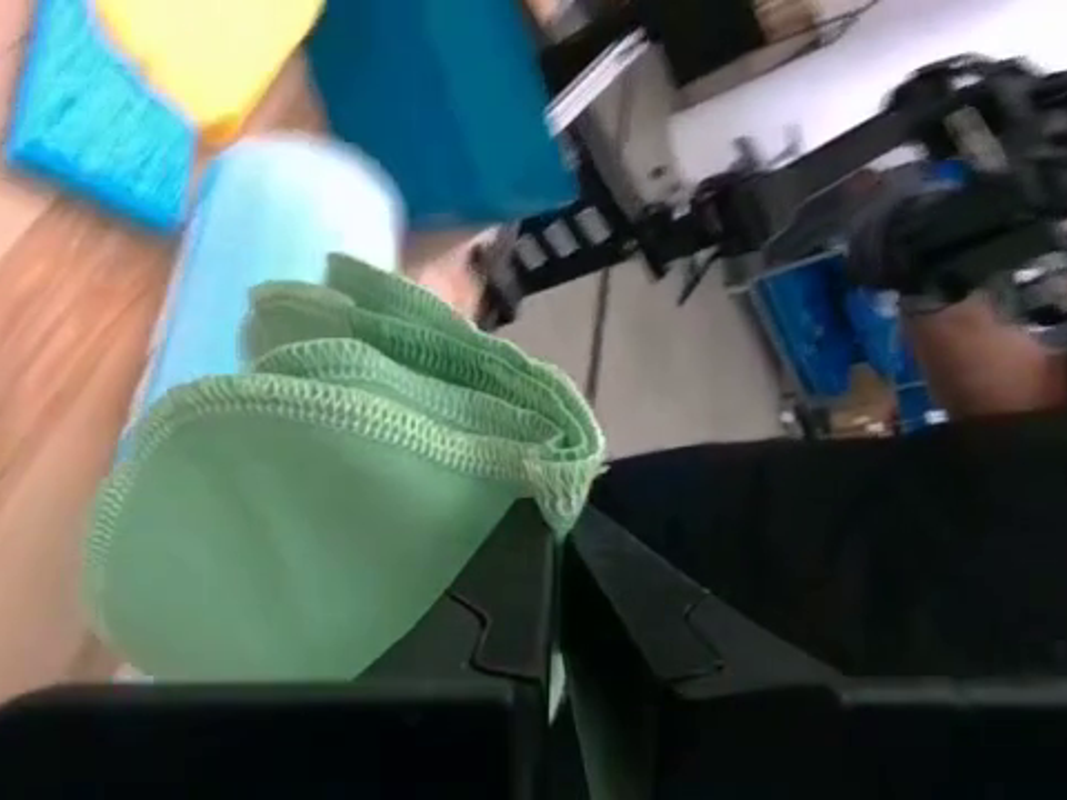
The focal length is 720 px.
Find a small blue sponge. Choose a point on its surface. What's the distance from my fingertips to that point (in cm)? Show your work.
Where the fingertips would meet: pixel (558, 532), depth ≈ 11.0 cm
Small blue sponge: pixel (98, 136), depth ≈ 27.1 cm
Forward = object depth − fingertip depth = 27.1 − 11.0 = 16.1 cm
Right of the fingertips ≈ -15.9 cm
Down from the fingertips ≈ -12.2 cm
Total distance = √(forward² + right² + down²) = √(16.1² + (-15.9)² + (-12.2)²) = 25.7 cm
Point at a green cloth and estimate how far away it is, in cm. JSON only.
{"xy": [312, 490], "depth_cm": 11.1}
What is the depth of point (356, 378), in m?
0.114
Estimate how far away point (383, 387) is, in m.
0.114
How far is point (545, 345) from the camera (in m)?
2.474
